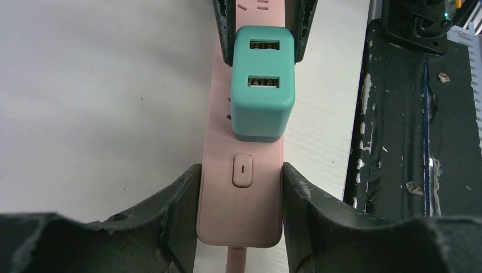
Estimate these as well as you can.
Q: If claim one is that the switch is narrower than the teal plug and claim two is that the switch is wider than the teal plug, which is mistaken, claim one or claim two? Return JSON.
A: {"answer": "claim two"}
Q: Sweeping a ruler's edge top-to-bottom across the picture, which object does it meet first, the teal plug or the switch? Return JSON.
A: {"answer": "the teal plug"}
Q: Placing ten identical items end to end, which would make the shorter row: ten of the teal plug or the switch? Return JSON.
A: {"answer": "the switch"}
